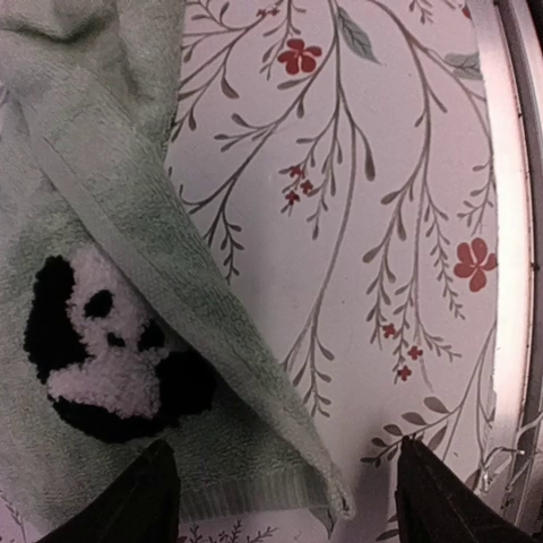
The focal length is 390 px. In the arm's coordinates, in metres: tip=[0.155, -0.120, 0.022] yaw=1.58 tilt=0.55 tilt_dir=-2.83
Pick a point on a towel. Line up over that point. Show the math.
Towel: pixel (114, 342)
Going straight down, the gripper lands at: (296, 443)
Gap right in the picture: about -0.065 m
Gap up in the picture: about 0.028 m
Picture right, in the arm's axes = (cos(yaw), sin(yaw)) = (cos(1.58), sin(1.58)) = (-0.009, 1.000)
Picture up, in the arm's axes = (-sin(yaw), cos(yaw)) = (-1.000, -0.009)
Move = gap right * picture right + gap up * picture up = -0.065 * (-0.009, 1.000) + 0.028 * (-1.000, -0.009) = (-0.027, -0.065) m
Goal = tip + move = (0.155, -0.120) + (-0.027, -0.065) = (0.128, -0.185) m
Distance to move = sqrt((-0.027)^2 + (-0.065)^2) = 0.070 m
Lined up to begin with (within 0.02 m)? 0.070 >= 0.02, so no
